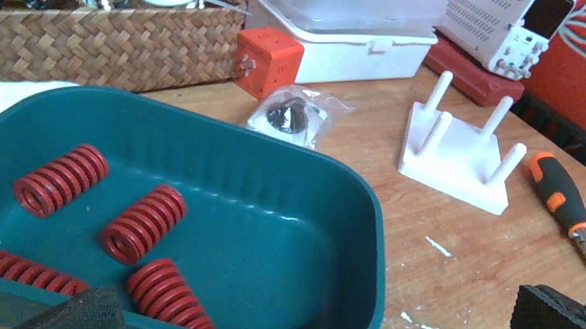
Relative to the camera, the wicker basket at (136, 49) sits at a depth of 36.6 cm.
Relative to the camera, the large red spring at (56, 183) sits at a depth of 26.1 cm.
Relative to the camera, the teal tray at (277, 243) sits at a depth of 31.0 cm.
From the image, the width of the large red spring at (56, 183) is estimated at 2.8 cm.
